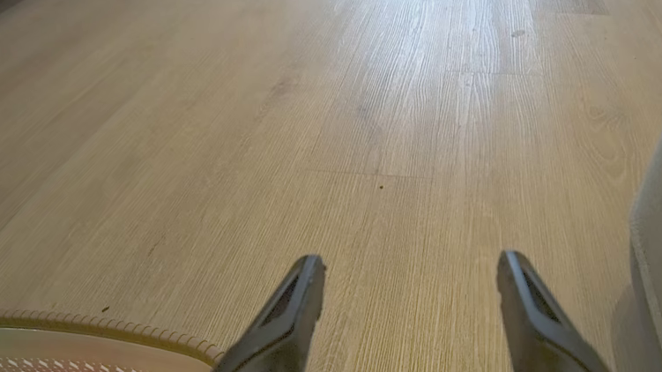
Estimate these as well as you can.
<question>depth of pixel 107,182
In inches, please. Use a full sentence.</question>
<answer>The camera is separated from pixel 107,182 by 26.9 inches.</answer>
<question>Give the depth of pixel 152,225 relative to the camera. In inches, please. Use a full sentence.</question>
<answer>Pixel 152,225 is at a depth of 23.8 inches.</answer>
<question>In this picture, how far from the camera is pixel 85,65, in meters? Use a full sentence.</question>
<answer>The estimated depth of pixel 85,65 from the camera is 0.985 meters.</answer>
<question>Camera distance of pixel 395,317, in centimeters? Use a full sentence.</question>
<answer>From the lens, pixel 395,317 is about 44.4 centimeters away.</answer>
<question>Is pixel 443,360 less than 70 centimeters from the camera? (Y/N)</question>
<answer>Y.</answer>
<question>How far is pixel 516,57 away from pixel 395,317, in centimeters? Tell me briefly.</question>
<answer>Straight-line distance, pixel 516,57 to pixel 395,317: 60.6 centimeters.</answer>
